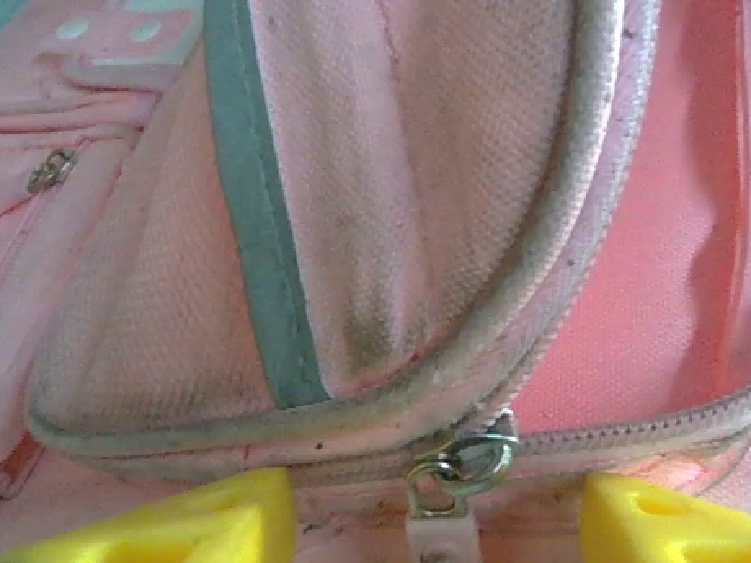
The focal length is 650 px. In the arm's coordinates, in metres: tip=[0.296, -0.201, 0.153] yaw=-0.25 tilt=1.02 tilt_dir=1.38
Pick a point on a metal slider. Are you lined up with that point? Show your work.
Metal slider: at (466, 464)
Spot straight below the gripper: (436, 506)
Offset right in the image: about 0.005 m
Offset up in the image: about 0.005 m
Image right, in the arm's axes = (cos(yaw), sin(yaw)) = (cos(-0.25), sin(-0.25)) = (0.969, -0.247)
Image up, in the arm's axes = (-sin(yaw), cos(yaw)) = (0.247, 0.969)
Move = offset right * image right + offset up * image up = 0.005 * (0.969, -0.247) + 0.005 * (0.247, 0.969) = (0.006, 0.004) m
New position = tip + move = (0.296, -0.201) + (0.006, 0.004) = (0.302, -0.197) m
Length of the move = sqrt(0.006^2 + 0.004^2) = 0.007 m
Lined up (within 0.02 m)? 0.007 < 0.02, so yes
